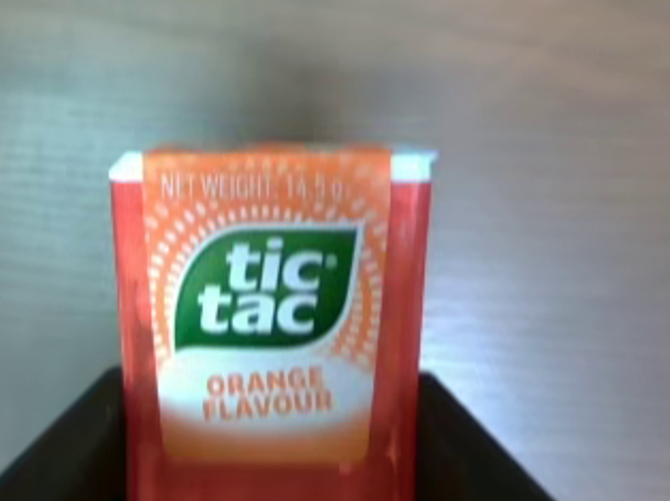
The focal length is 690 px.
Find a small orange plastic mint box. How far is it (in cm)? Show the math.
Location: (267, 233)
Edge pixels: (122, 343), (419, 343)
Apparent span = 419 - 122 = 297 px
Actual span ≈ 3.5 cm
Depth = focal length × actual span / apparent span = 690 × 3.5 / 297 = 8.1 cm
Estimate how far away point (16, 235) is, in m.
0.16
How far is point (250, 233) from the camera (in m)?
0.08
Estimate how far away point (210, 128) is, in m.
0.16
